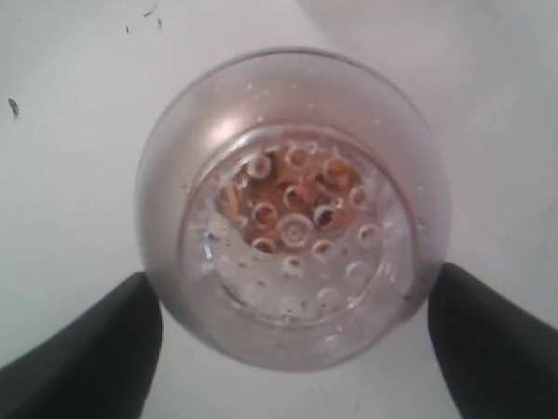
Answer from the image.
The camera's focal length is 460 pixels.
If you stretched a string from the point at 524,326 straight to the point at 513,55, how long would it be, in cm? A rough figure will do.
24 cm
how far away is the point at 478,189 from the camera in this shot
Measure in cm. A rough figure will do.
28 cm
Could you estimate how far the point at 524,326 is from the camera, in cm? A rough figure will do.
9 cm
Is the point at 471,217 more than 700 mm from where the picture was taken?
no
